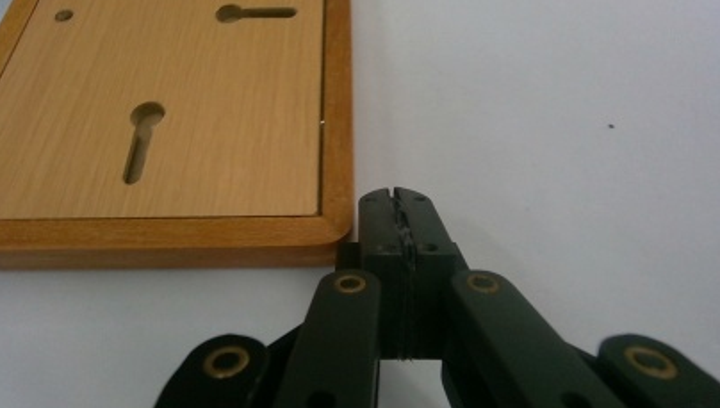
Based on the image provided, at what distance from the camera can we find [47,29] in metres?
0.129

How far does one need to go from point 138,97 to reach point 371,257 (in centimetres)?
9.3

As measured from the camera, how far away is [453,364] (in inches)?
2.77

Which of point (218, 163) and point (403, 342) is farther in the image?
point (218, 163)

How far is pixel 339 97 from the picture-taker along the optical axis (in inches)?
4.68

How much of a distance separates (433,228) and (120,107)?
10.1cm

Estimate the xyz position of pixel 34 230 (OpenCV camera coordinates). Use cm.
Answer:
(-8.5, 0.7, 10.0)

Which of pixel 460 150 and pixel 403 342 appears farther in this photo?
pixel 460 150

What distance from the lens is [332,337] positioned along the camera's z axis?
0.057m

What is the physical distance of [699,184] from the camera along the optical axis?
131 millimetres

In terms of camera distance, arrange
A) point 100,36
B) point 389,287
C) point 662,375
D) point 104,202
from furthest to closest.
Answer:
point 100,36, point 104,202, point 389,287, point 662,375

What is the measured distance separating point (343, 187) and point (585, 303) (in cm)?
7.9

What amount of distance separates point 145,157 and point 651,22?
0.666 ft

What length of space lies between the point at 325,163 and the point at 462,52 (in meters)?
0.084

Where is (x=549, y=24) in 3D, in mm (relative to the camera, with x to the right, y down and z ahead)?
(80, -76, 162)

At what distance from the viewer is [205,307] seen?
11.4 cm

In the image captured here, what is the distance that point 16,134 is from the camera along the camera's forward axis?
112 mm

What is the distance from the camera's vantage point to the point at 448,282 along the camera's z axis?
0.234 ft

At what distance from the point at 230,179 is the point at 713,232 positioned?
0.497ft

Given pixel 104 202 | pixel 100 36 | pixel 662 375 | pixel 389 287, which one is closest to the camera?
pixel 662 375

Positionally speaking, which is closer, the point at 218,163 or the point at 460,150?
the point at 218,163

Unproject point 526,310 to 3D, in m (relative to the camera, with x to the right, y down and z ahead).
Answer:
(0.027, 0.017, 0.062)

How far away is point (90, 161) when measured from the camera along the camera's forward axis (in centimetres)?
10.9
